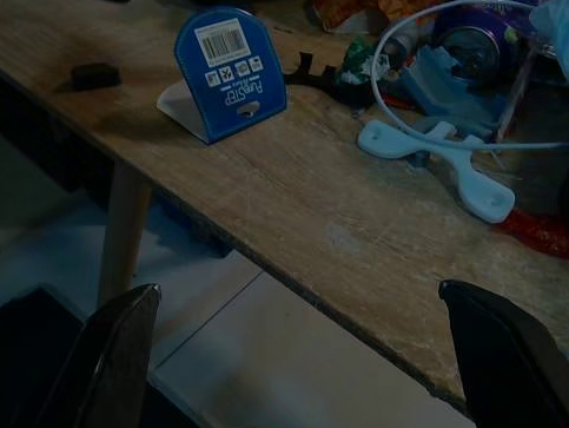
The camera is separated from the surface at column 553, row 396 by 7.1 cm.
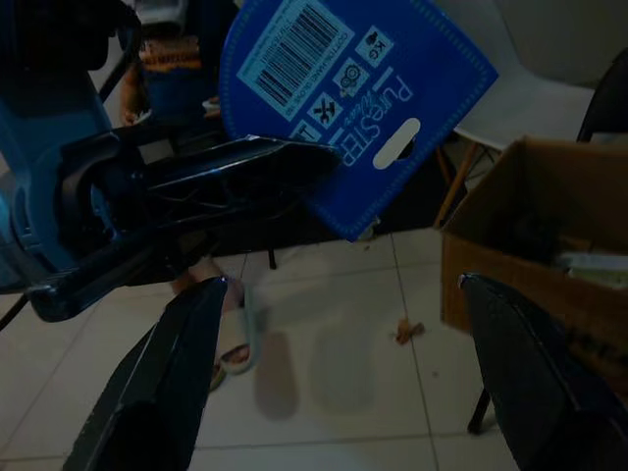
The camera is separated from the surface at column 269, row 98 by 13.8 cm.
